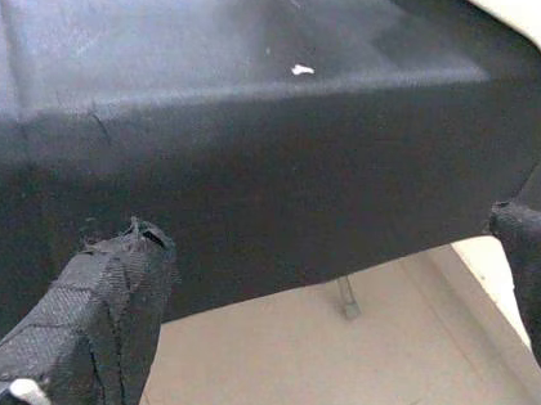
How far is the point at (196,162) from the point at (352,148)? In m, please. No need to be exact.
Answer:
0.06 m.
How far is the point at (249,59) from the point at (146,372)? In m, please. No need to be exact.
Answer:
0.12 m.
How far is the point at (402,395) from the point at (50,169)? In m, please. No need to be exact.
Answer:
0.89 m.
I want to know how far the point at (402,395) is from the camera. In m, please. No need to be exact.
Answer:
0.91 m.
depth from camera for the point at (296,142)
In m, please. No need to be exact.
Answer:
0.18 m.
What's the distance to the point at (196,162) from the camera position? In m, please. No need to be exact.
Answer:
0.17 m.
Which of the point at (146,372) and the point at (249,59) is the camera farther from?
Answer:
The point at (249,59).
